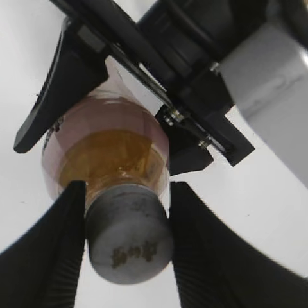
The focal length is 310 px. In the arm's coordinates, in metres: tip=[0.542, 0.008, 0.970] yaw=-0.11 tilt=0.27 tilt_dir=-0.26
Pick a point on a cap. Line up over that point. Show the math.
Cap: at (130, 242)
Where the gripper would land: (129, 208)
Error right in the picture ≈ -0.008 m
Error up in the picture ≈ 0.008 m, after correcting for the viewing angle (in raw pixels, the point is below the landing spot)
Picture right, in the arm's axes = (cos(yaw), sin(yaw)) = (cos(-0.11), sin(-0.11)) = (0.994, -0.110)
Picture up, in the arm's axes = (-sin(yaw), cos(yaw)) = (0.110, 0.994)
Move = error right × picture right + error up × picture up = -0.008 × (0.994, -0.110) + 0.008 × (0.110, 0.994) = (-0.007, 0.009) m
Goal = tip + move = (0.542, 0.008) + (-0.007, 0.009) = (0.535, 0.017) m
Length of the move = √((-0.007)² + 0.009²) = 0.011 m
Lined up to begin with (within 0.02 m)? 0.011 < 0.02, so yes
